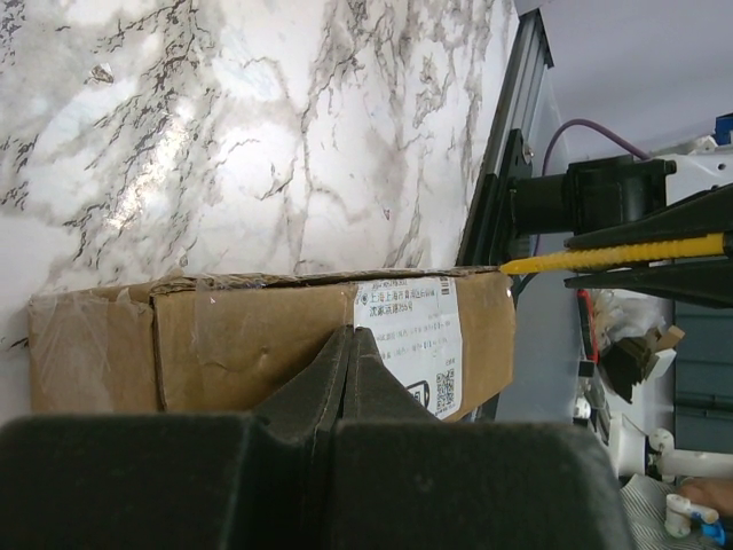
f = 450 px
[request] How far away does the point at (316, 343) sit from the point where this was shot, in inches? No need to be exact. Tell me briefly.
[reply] Seen from the camera, the point at (316, 343) lies at a depth of 5 in.
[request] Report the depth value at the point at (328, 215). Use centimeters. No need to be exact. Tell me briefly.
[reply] The range from the camera to the point at (328, 215) is 25 cm.
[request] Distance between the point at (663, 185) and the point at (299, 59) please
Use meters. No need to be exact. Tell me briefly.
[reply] Straight-line distance, the point at (663, 185) to the point at (299, 59): 0.34 m.
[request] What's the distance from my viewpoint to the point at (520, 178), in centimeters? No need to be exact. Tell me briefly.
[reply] In camera coordinates, the point at (520, 178) has a depth of 52 cm.
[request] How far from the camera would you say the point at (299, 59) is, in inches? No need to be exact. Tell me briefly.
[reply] From where the picture was taken, the point at (299, 59) is about 9 in away.
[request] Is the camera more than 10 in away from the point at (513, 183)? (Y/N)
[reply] Y
